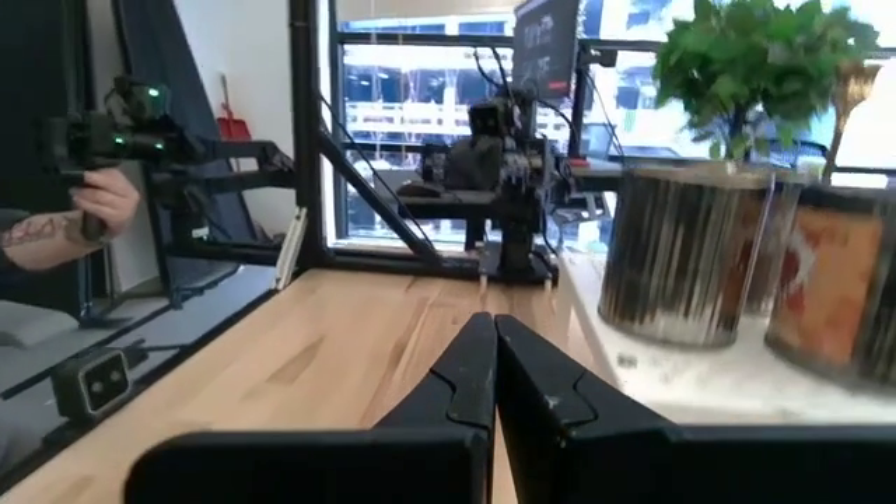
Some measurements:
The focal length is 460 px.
Q1. So how long's the orange label at 835,238?
A: 42 millimetres
B: 68 millimetres
C: 26 millimetres
D: 16 millimetres
A1. B: 68 millimetres

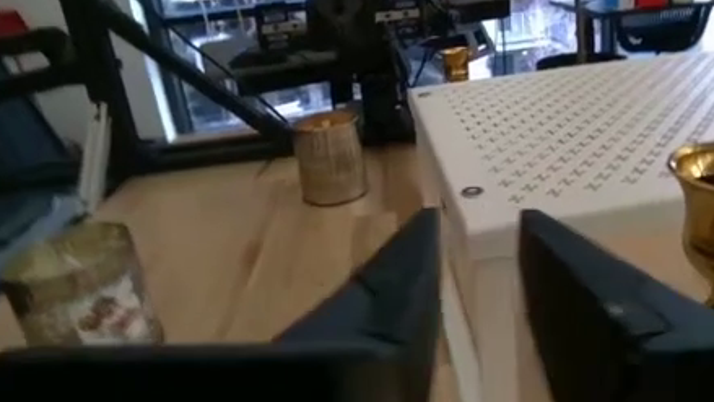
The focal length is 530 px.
Q2. So how long's the ribbed metal can at 327,147?
A: 54 millimetres
B: 26 millimetres
C: 113 millimetres
D: 13 millimetres
A2. C: 113 millimetres

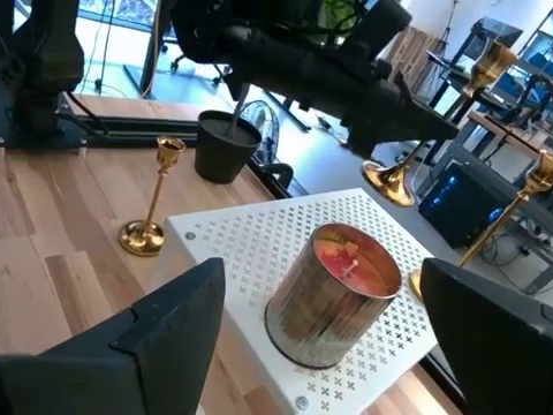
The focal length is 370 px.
Q3. So how long's the metal tin candle at 340,287?
A: 114 millimetres
B: 187 millimetres
A3. A: 114 millimetres

